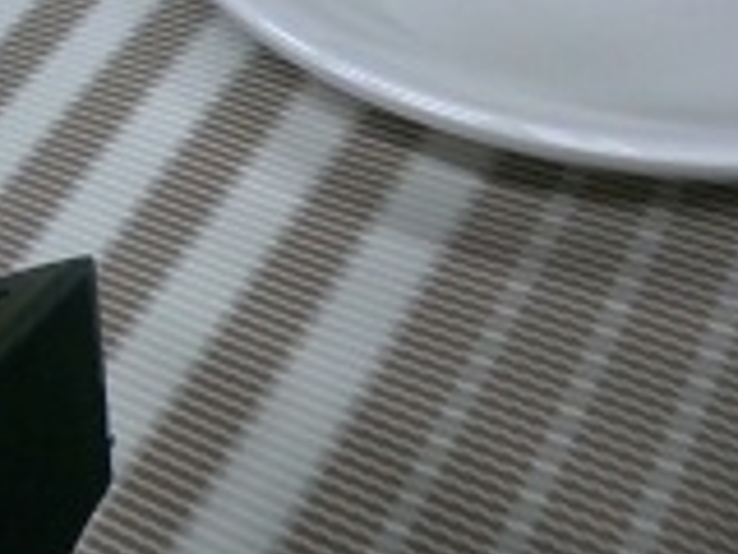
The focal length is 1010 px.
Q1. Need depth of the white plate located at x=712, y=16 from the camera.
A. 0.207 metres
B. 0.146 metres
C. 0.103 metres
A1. B.

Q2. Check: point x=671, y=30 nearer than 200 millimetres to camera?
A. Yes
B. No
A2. A.

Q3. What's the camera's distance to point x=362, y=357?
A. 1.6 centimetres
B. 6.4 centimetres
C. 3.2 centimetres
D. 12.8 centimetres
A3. D.

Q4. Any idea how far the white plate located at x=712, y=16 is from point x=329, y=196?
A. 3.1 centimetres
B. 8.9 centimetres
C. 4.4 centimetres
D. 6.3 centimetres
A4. D.

